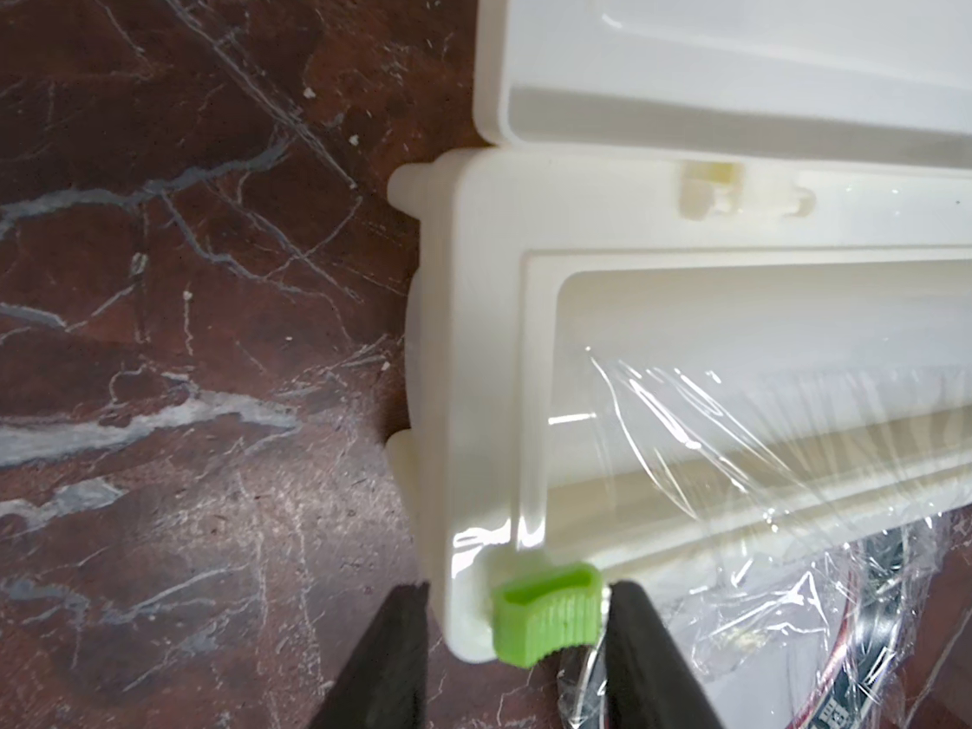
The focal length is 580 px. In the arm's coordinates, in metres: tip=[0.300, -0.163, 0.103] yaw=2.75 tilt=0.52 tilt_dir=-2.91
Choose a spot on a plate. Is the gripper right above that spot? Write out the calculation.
Plate: pixel (856, 723)
Spot straight below the gripper: (484, 564)
Gap right in the image ~ 0.224 m
Gap up in the image ~ -0.188 m
Image right, in the arm's axes = (cos(yaw), sin(yaw)) = (cos(2.75), sin(2.75)) = (-0.924, 0.382)
Image up, in the arm's axes = (-sin(yaw), cos(yaw)) = (-0.382, -0.924)
Move = gap right * image right + gap up * image up = 0.224 * (-0.924, 0.382) + (-0.188) * (-0.382, -0.924) = (-0.135, 0.259) m
Goal = tip + move = (0.300, -0.163) + (-0.135, 0.259) = (0.165, 0.096) m
Distance to move = sqrt((-0.135)**2 + 0.259**2) = 0.292 m
Lined up (within 0.02 m)? 0.292 >= 0.02, so no
